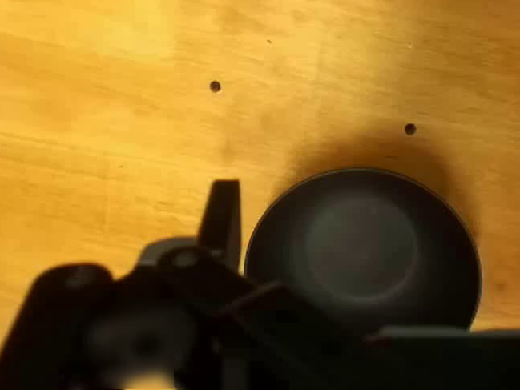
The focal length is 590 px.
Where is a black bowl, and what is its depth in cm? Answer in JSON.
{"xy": [362, 242], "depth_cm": 48.5}
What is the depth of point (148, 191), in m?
0.504
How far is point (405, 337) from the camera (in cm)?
9.5
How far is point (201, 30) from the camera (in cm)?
46.9
